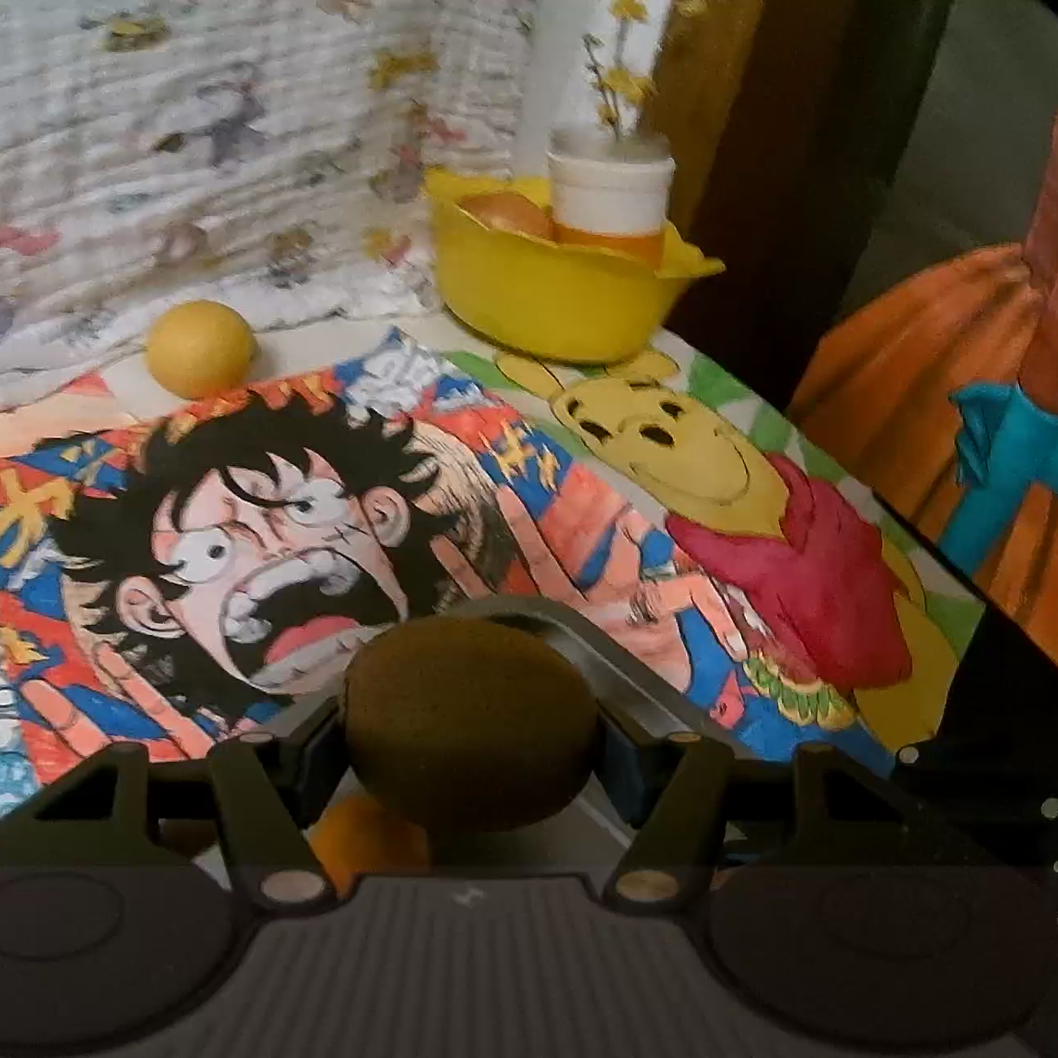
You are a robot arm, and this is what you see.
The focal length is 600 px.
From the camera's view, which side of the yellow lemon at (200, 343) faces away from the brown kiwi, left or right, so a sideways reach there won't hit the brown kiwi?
left
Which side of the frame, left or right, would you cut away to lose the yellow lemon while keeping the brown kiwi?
left
